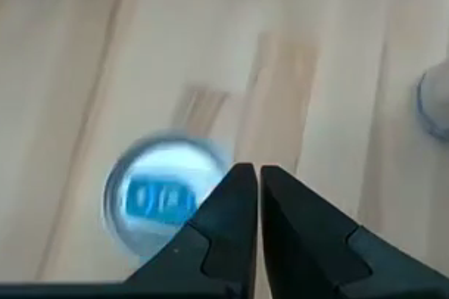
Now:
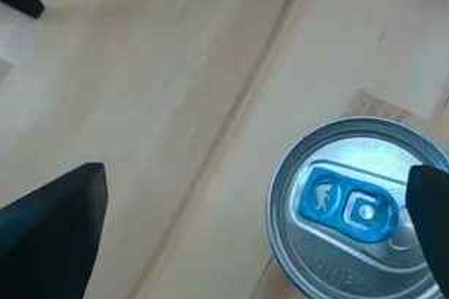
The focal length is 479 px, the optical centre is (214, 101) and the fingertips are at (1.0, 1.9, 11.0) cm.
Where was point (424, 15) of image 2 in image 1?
[229, 8]
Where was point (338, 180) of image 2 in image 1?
[149, 185]
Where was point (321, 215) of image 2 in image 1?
[143, 210]
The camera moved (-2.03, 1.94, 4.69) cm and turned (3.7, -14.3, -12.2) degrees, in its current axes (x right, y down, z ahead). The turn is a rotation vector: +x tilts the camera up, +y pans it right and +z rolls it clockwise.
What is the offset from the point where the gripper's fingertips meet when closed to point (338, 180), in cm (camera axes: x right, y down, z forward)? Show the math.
Match in image 1: (149, 185)
Lens distortion: small
Corrected for the turn = (149, 185) rotated by (-3.7, 14.3, 12.2) degrees = (248, 213)
Parallax in x = 248 − 338 = -90 px
Pixels from centre = 248 − 214 = 34 px
Depth = (focal length × move right − pixels from centre × move ahead) / parallax = (479 × (-2.03) − 34 × 4.69) / (-90) = (-972.37 − 159.46) / (-90) = -1131.83 / (-90) = 12.6 cm
Right of the camera = (x − centre x) × depth / focal length = (338 − 214) × 12.6 / 479 = 3.3 cm
Down from the camera = (y − centre y) × depth / focal length = (180 − 101) × 12.6 / 479 = 2.1 cm
From the fingertips = (right, down, depth) − fingertips = (3.3, 2.1, 12.6) − (1.0, 1.9, 11.0) = (2.3, 0.2, 1.6) cm
Between the fingers? maybe
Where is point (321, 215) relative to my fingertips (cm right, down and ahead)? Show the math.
Match in image 1: (143, 210)
Lens distortion: small
Corrected for the turn = (143, 210) rotated by (-3.7, 14.3, 12.2) degrees = (237, 237)
Parallax in x = 237 − 321 = -84 px
Pixels from centre = 237 − 214 = 23 px
Depth = (focal length × move right − pixels from centre × move ahead) / parallax = (479 × (-2.03) − 23 × 4.69) / (-84) = (-972.37 − 107.87) / (-84) = -1080.24 / (-84) = 12.9 cm
Right of the camera = (x − centre x) × depth / focal length = (321 − 214) × 12.9 / 479 = 2.9 cm
Down from the camera = (y − centre y) × depth / focal length = (215 − 101) × 12.9 / 479 = 3.1 cm
From the fingertips = (right, down, depth) − fingertips = (2.9, 3.1, 12.9) − (1.0, 1.9, 11.0) = (1.9, 1.2, 1.9) cm
Between the fingers? maybe
